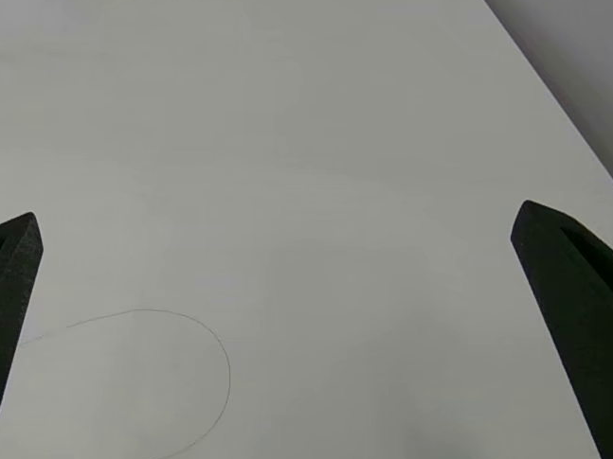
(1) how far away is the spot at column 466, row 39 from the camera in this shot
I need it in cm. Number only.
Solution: 54.0
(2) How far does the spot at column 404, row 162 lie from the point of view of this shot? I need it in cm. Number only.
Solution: 39.2
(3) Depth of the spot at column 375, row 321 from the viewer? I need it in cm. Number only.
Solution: 29.0
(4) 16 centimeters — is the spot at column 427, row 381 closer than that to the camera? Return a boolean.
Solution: false
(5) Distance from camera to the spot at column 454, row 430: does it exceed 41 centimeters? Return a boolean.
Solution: false
